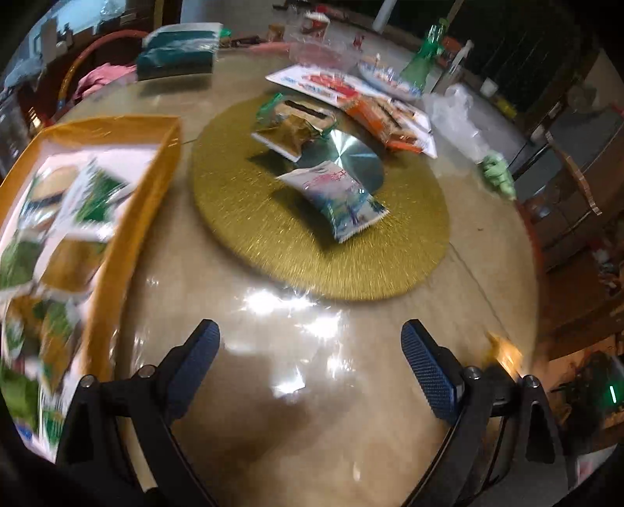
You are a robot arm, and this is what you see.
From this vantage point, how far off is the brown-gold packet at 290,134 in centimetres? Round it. Approx. 21 cm.
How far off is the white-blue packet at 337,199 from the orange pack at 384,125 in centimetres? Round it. Approx. 16 cm.
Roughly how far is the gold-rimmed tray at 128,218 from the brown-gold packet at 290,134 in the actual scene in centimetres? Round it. Approx. 16 cm.
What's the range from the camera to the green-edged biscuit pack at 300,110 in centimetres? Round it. Approx. 26 cm.
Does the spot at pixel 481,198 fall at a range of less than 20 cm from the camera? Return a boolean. False
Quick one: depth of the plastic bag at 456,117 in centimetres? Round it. Approx. 38 cm.
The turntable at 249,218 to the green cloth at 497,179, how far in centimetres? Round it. Approx. 53 cm.
